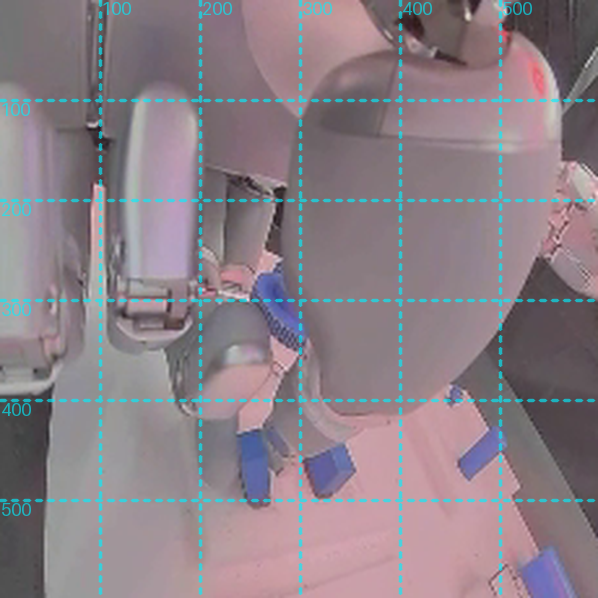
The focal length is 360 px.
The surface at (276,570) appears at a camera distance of 118 mm.
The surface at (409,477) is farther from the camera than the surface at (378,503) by 32 mm.
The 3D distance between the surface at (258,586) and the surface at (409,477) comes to 131 mm.
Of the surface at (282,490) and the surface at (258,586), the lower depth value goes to the surface at (258,586).
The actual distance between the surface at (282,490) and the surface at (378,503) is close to 65 mm.
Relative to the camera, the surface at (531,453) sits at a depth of 470 mm.
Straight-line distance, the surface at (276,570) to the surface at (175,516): 43 mm.
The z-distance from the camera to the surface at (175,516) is 111 mm.
